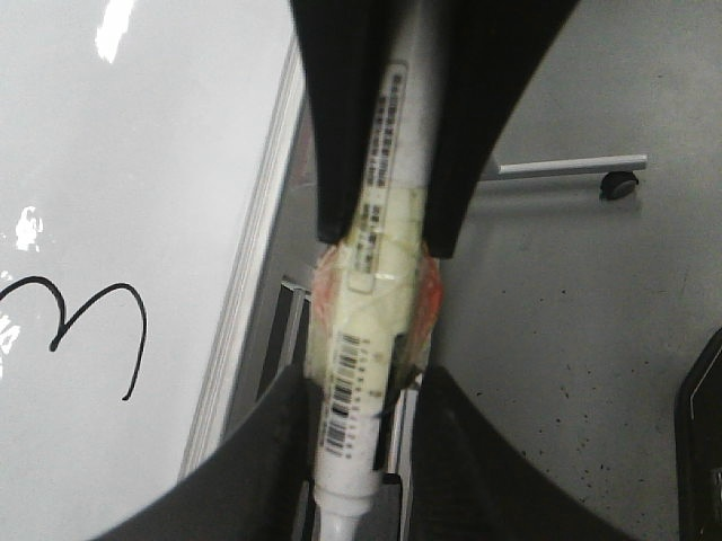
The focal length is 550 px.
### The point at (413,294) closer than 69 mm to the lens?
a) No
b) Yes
a) No

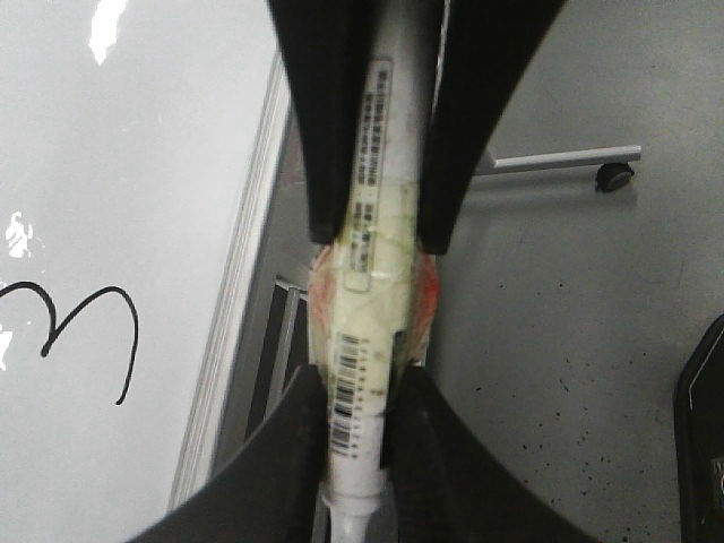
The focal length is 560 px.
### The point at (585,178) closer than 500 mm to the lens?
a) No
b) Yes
a) No

